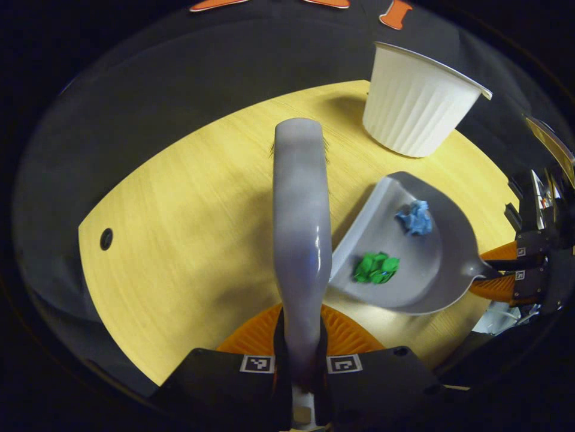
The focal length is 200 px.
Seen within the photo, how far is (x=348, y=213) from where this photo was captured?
0.240m

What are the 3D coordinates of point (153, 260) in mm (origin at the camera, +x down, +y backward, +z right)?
(71, -223, -198)

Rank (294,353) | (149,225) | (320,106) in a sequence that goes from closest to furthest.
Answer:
1. (294,353)
2. (149,225)
3. (320,106)

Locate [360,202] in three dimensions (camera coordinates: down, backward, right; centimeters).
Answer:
(-2.1, -24.7, 10.0)

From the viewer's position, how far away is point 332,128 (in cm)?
32.3

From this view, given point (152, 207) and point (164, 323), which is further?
point (152, 207)

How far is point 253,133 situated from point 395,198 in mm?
276

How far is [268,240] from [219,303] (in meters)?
0.106

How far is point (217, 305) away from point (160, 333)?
0.118 meters

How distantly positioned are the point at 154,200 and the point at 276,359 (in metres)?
0.319

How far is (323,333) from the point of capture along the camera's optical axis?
0.273ft

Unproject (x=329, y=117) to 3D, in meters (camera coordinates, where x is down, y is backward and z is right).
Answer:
(-0.232, -0.341, 0.082)

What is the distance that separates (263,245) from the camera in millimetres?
226

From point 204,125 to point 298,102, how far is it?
8.65 inches

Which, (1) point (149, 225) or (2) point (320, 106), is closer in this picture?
(1) point (149, 225)

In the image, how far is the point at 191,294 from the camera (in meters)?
0.201

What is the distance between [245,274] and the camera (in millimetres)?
211

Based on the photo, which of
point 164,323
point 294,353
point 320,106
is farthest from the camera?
point 320,106

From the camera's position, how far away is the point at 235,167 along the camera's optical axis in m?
0.287

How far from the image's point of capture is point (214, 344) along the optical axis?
0.169m

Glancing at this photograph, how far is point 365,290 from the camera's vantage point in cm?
19.2

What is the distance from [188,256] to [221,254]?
0.164ft

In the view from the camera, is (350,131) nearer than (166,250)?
No
